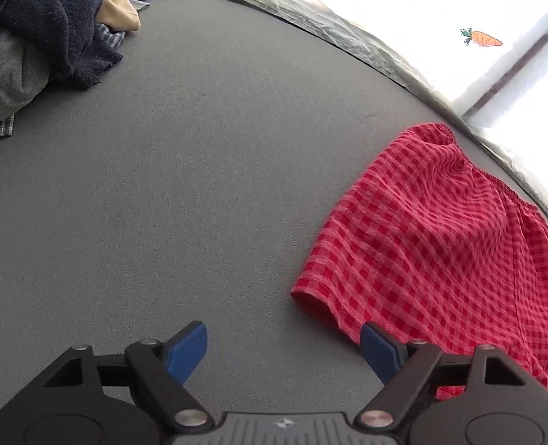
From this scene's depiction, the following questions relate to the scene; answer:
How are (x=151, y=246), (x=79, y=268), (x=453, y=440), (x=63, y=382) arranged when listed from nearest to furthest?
(x=453, y=440) < (x=63, y=382) < (x=79, y=268) < (x=151, y=246)

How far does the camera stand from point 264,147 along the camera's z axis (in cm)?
27.8

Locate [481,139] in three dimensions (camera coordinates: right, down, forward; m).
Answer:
(0.389, -0.168, 0.488)

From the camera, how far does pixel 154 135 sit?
0.798ft

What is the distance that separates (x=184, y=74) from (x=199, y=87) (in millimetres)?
27

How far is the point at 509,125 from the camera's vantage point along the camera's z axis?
0.450m

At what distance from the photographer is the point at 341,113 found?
0.354 meters

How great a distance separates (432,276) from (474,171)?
243 millimetres

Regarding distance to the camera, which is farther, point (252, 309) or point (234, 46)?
point (234, 46)

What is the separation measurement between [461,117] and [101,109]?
0.563 meters

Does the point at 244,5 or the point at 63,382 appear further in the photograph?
the point at 244,5

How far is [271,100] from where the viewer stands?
12.58 inches

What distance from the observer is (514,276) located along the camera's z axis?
31.9 cm

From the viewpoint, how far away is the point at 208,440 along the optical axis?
50mm

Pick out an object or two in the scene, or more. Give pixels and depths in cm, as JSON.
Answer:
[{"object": "shorts", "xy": [432, 250], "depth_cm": 26.3}]

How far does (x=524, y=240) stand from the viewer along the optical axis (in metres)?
0.368

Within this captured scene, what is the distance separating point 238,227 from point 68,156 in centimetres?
14.9

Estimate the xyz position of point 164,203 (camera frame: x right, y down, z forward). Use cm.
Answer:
(-7.8, -1.5, 21.5)
